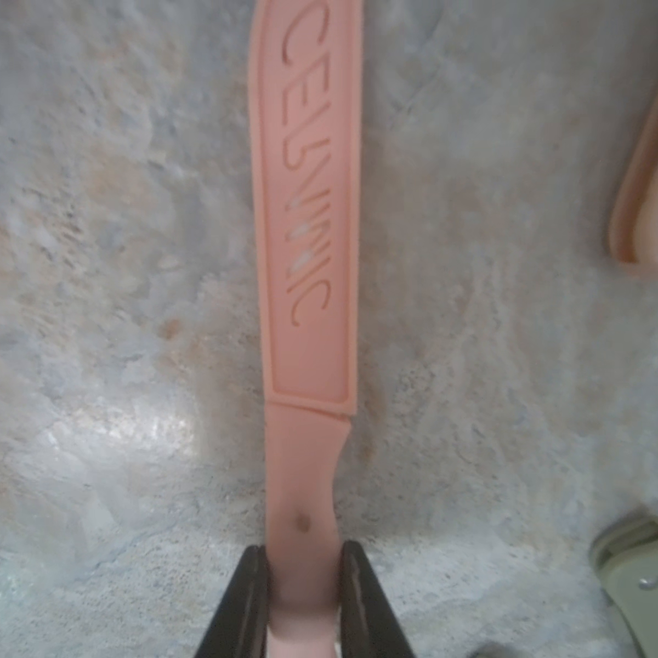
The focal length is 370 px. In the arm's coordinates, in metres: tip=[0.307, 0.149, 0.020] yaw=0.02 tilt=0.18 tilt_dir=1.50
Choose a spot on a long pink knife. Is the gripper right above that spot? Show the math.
Long pink knife: pixel (306, 229)
Where the gripper would land: (305, 555)
Error right in the picture ≈ 0.000 m
Error up in the picture ≈ 0.076 m
Picture right, in the arm's axes = (cos(yaw), sin(yaw)) = (cos(0.02), sin(0.02)) = (1.000, 0.020)
Picture up, in the arm's axes = (-sin(yaw), cos(yaw)) = (-0.020, 1.000)
Move = error right × picture right + error up × picture up = 0.000 × (1.000, 0.020) + 0.076 × (-0.020, 1.000) = (-0.002, 0.076) m
New position = tip + move = (0.307, 0.149) + (-0.002, 0.076) = (0.305, 0.225) m
Distance to move = √((-0.002)² + 0.076²) = 0.076 m
Lined up (within 0.02 m)? 0.076 ≥ 0.02, so no
